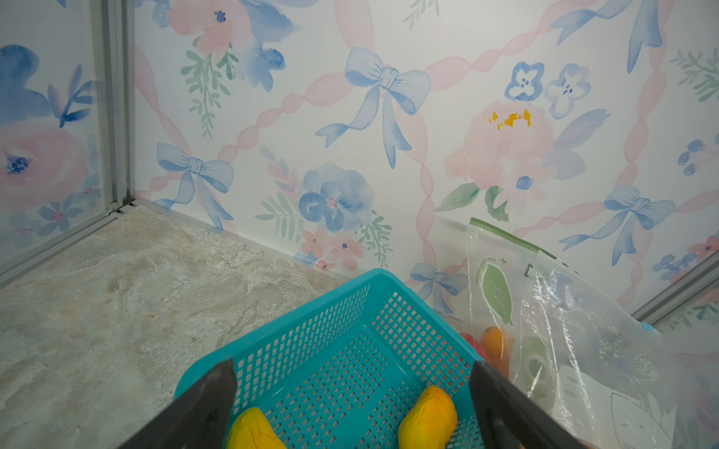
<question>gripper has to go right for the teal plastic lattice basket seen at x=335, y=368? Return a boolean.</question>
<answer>false</answer>
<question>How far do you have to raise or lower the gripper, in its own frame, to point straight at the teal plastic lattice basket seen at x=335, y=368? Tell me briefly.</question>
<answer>It's 27.0 centimeters down in the gripper's frame.</answer>
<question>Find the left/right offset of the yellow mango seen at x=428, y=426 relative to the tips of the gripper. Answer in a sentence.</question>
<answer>To be in line with the yellow mango seen at x=428, y=426, the fingertips should slide 9.7 centimeters right.</answer>
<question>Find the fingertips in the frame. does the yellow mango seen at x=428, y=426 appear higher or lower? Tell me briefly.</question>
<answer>In the frame, the yellow mango seen at x=428, y=426 appears lower than the fingertips.</answer>
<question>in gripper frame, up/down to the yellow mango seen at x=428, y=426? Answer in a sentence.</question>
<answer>In the wrist view, the vertical jog that puts the tool tip in line with the yellow mango seen at x=428, y=426 is 27.4 centimeters down.</answer>
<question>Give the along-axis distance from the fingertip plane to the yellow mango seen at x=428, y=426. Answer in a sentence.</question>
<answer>Counting only the direction the gripper points, the yellow mango seen at x=428, y=426 is ahead of the jaw tips by 12.0 centimeters.</answer>
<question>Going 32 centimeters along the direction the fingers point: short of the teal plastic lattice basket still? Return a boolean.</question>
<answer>false</answer>
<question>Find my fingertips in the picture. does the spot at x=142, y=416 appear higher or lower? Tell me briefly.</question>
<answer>The spot at x=142, y=416 is lower in the picture.</answer>
